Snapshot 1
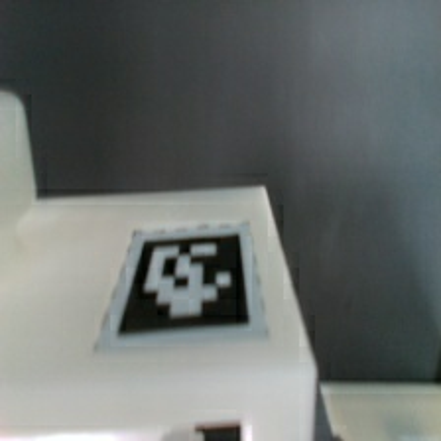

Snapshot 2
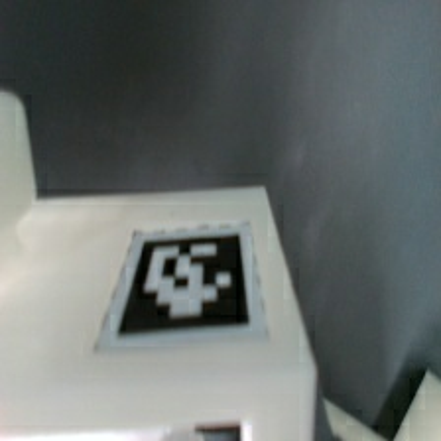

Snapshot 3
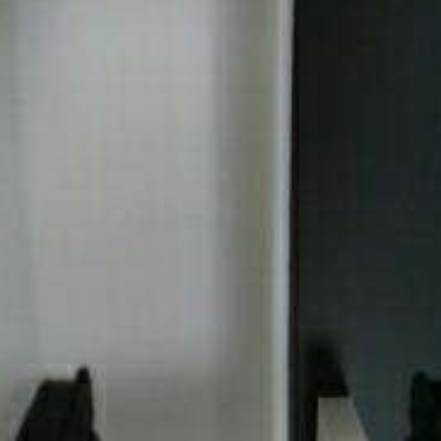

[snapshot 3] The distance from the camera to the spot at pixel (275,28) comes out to two hundred four millimetres.
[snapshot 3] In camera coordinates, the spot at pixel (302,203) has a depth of two hundred nineteen millimetres.
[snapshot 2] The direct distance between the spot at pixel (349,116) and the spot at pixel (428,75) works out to forty-two millimetres.
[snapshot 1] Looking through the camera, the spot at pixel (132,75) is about one hundred forty-one millimetres away.
